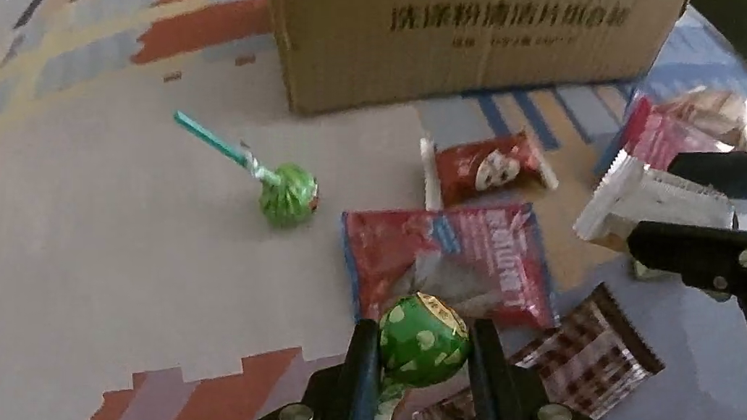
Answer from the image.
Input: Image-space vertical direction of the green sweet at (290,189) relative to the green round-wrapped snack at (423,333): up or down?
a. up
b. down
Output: a
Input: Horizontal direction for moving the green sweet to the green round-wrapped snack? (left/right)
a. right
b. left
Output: a
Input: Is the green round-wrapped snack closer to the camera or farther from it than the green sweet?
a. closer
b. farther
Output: a
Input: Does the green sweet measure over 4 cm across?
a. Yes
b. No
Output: b
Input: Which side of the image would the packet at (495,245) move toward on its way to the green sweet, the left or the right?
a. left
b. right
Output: a
